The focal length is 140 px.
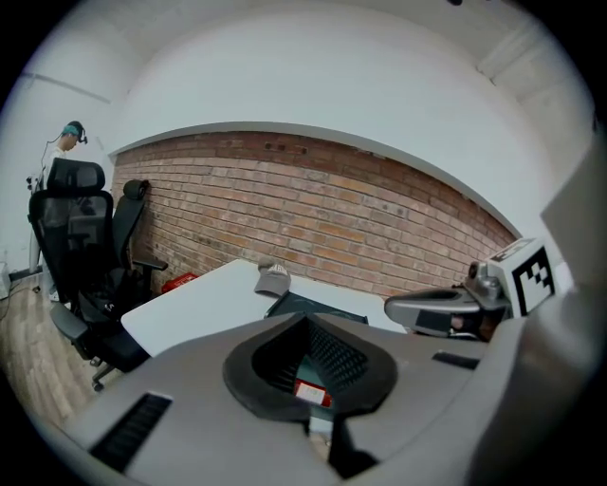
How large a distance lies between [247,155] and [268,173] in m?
0.17

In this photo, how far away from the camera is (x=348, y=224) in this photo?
666 millimetres

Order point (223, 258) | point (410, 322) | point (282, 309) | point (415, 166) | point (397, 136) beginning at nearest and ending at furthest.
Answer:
point (410, 322) < point (282, 309) < point (397, 136) < point (415, 166) < point (223, 258)

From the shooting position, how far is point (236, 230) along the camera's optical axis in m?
0.73

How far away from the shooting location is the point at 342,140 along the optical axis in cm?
55.1

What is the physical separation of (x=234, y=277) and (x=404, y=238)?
82.2 cm

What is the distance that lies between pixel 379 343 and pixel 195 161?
1122 mm

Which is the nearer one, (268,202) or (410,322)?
(410,322)

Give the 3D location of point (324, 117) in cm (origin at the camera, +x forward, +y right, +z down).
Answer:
(47.6, 8.7, -52.2)

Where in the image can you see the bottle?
(312, 391)

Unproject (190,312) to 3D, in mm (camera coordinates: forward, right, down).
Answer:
(301, -303, 186)

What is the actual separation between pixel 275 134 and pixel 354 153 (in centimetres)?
41.4

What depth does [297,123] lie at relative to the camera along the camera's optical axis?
493mm

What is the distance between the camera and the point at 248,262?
2.439 ft

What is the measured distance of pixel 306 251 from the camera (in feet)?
2.32

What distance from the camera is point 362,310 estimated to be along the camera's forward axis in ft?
1.77

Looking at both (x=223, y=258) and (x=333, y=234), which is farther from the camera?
(x=223, y=258)

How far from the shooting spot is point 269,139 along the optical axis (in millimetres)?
642
